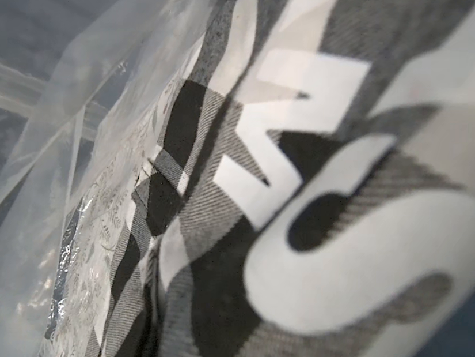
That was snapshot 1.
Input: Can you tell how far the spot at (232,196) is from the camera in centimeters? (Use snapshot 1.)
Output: Depth: 7.5 cm.
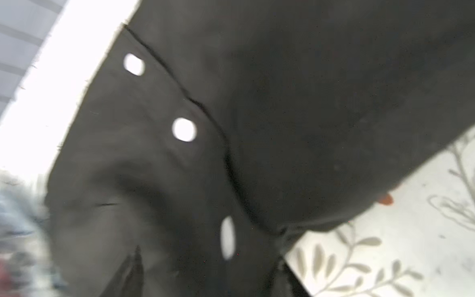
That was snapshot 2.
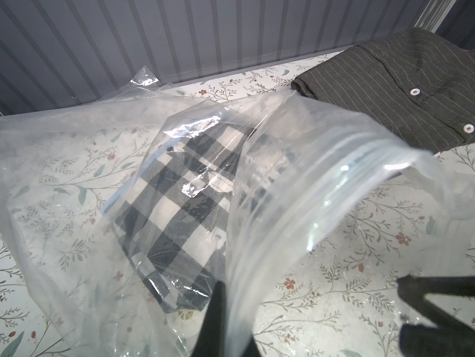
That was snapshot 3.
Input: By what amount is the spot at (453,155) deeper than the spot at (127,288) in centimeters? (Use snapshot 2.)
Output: The spot at (453,155) sits 3.9 cm further back.
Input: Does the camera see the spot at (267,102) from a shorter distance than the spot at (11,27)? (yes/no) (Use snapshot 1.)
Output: Yes
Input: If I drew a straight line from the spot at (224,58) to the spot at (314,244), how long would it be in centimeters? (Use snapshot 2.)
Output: Looks like 10.2 cm.
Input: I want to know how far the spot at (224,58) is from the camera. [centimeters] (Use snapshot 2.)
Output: 15.4 cm or so.
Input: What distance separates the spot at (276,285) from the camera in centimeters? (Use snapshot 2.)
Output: The depth is 8.9 cm.
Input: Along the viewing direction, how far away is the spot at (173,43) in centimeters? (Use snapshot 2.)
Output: I'd say 17.0 cm.
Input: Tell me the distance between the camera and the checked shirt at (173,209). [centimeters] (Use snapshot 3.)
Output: Roughly 30.2 cm from the viewpoint.
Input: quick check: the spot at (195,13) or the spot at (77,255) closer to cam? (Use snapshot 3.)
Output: It's the spot at (77,255).
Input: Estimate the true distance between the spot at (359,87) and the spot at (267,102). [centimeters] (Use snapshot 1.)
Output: Roughly 1.8 cm in a straight line.
